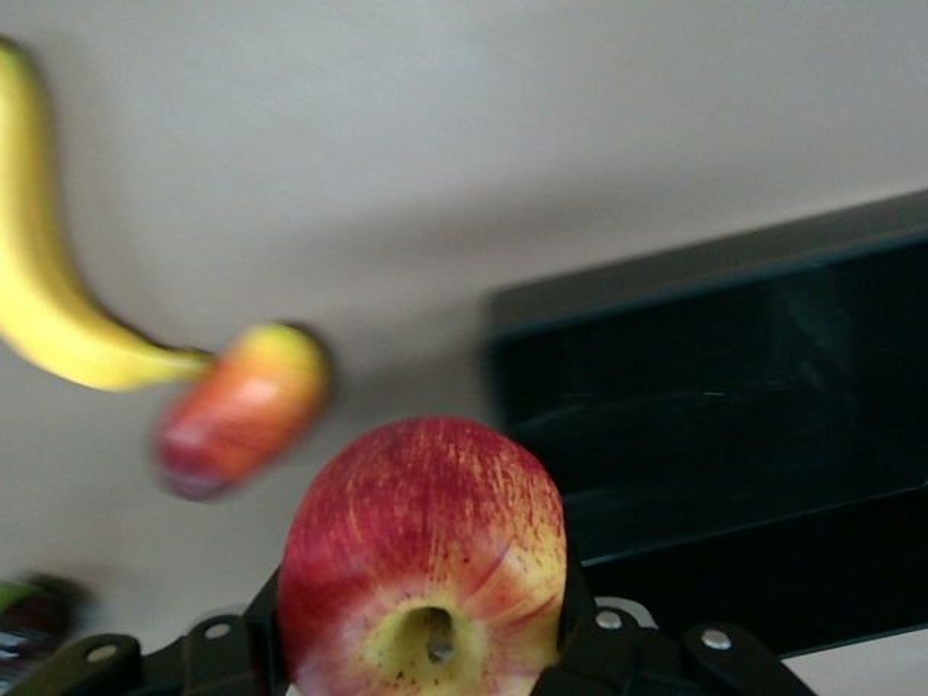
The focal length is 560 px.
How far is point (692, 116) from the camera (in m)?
0.314
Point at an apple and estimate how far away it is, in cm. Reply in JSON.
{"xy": [424, 566], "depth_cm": 10.6}
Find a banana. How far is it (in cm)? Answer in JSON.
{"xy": [52, 322], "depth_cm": 30.1}
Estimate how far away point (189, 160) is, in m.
0.305
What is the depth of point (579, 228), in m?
0.333
